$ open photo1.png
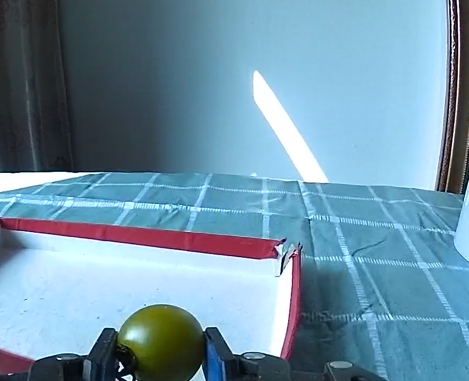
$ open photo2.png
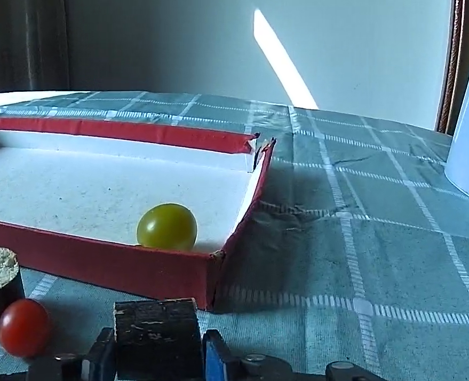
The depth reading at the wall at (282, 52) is 1079 millimetres.
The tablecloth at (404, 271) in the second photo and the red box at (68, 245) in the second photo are 211 millimetres apart.
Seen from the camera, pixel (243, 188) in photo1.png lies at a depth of 621 millimetres.
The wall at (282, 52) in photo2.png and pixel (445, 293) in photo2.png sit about 958 millimetres from each other.
